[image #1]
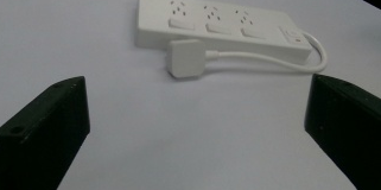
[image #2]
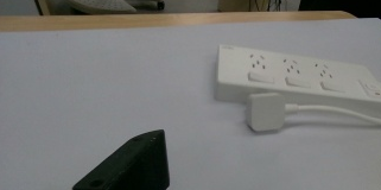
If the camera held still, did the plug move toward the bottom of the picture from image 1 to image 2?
yes
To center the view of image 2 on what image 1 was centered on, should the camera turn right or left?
right
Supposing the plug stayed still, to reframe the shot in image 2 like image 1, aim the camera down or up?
down
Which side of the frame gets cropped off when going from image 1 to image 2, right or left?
right
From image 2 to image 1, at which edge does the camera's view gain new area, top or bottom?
bottom
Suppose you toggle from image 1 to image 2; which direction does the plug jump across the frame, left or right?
right
